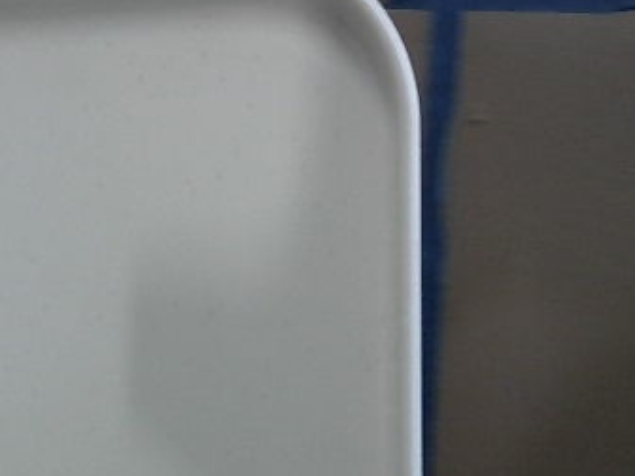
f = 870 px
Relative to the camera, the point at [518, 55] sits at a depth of 24.5 cm.
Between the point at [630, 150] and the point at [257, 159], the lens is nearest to the point at [257, 159].
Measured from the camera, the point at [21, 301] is 20.6 cm away.
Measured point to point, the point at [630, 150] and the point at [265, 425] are 12.5 cm apart.
